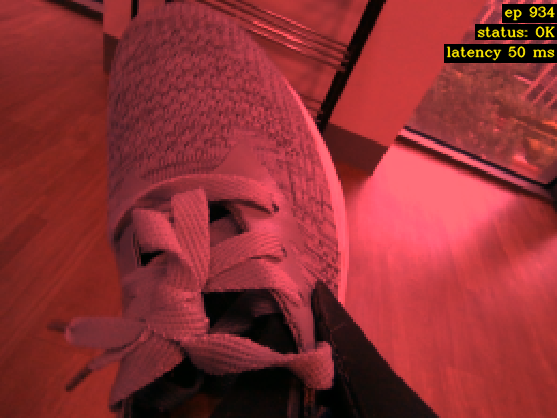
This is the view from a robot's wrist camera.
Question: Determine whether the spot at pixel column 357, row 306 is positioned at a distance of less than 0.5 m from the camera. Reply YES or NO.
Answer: NO

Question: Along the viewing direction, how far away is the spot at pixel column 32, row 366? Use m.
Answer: approx. 0.505 m

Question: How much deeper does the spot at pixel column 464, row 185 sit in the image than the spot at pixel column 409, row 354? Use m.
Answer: approx. 0.757 m

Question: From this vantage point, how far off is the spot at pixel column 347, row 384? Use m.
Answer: approx. 0.062 m

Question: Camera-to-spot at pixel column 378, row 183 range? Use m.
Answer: approx. 1.241 m

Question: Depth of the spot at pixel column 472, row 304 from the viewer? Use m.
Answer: approx. 0.932 m

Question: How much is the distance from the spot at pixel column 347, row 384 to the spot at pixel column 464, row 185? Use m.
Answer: approx. 1.640 m

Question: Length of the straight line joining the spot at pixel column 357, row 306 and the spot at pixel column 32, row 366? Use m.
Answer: approx. 0.611 m

